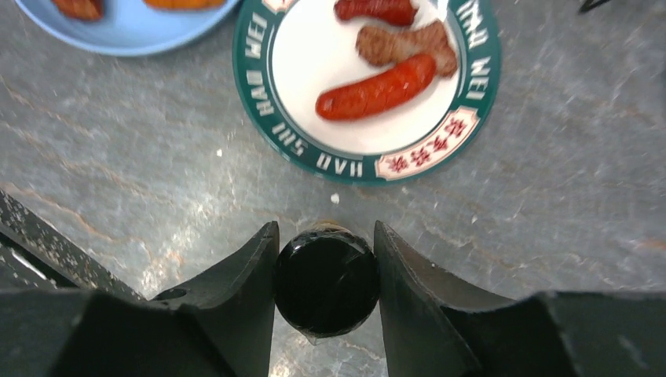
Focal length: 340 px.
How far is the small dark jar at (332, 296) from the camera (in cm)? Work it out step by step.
Actual size ≈ 4.2 cm
Edge pixels: (301, 233), (350, 331)
Apparent size = √((350 − 301)² + (331 − 233)²) = 110 px
Distance = focal length × actual size / apparent size = 340 × 4.2 / 110 = 13.0 cm
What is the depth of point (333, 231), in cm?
13.4
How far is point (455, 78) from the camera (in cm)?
26.4
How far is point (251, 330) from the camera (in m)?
0.091
